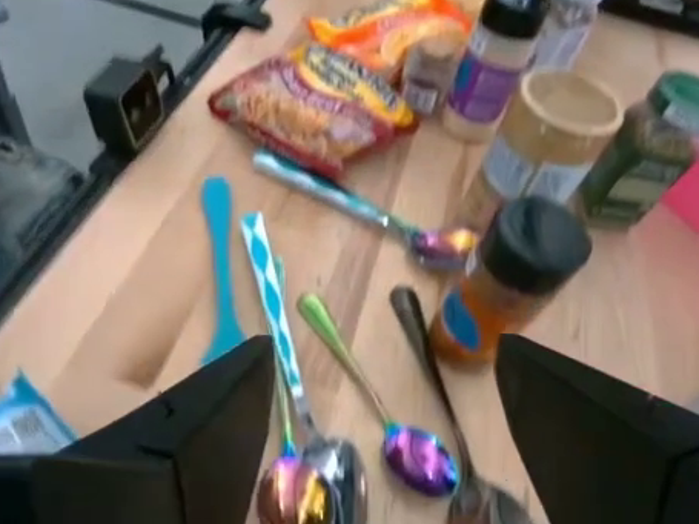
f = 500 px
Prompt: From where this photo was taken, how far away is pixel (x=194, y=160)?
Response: Estimated at 0.356 m.

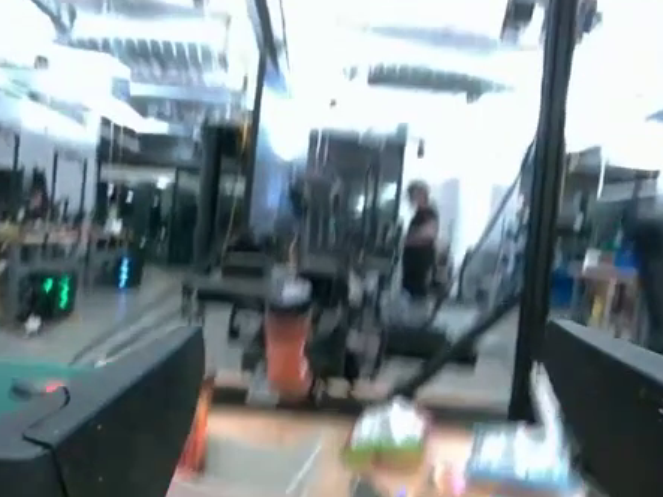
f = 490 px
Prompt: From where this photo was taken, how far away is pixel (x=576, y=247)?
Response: Estimated at 4.776 m.

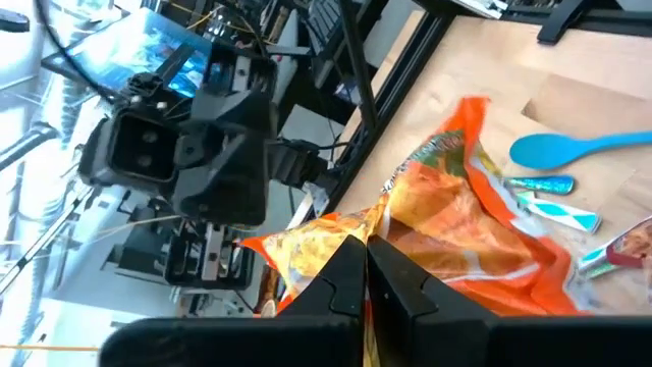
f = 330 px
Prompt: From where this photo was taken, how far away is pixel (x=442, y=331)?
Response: Estimated at 0.047 m.

